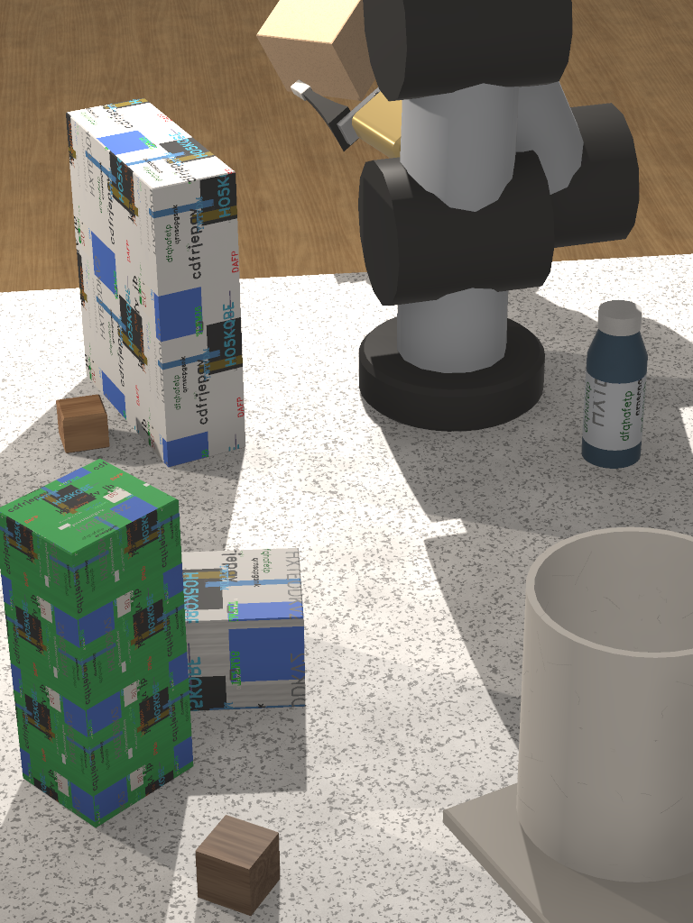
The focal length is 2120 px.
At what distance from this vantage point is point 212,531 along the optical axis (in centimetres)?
143.5

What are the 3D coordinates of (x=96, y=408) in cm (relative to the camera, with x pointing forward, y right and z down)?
(152.3, -18.0, -3.8)

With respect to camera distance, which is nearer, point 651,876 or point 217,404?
point 651,876

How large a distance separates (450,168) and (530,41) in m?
0.11

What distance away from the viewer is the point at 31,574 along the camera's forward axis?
1116 millimetres

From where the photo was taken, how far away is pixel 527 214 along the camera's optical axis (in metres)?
1.49

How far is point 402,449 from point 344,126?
0.34 m

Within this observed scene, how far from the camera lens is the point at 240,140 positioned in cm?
397.6

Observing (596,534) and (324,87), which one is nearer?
(596,534)

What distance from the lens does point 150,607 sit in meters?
1.14

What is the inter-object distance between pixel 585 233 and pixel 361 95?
0.981 feet

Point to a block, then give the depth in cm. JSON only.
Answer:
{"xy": [237, 864], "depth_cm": 109.9}

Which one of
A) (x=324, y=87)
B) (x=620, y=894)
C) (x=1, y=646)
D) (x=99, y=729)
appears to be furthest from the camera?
(x=324, y=87)

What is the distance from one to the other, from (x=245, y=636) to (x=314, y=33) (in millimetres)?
708

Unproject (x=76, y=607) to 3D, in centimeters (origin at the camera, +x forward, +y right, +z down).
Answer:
(109.7, -14.0, 7.6)

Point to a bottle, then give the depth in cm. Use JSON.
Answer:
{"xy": [614, 388], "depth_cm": 146.9}

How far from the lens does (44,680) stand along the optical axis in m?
1.15

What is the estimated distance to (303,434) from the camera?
1547 mm

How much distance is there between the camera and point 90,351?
1.60 m
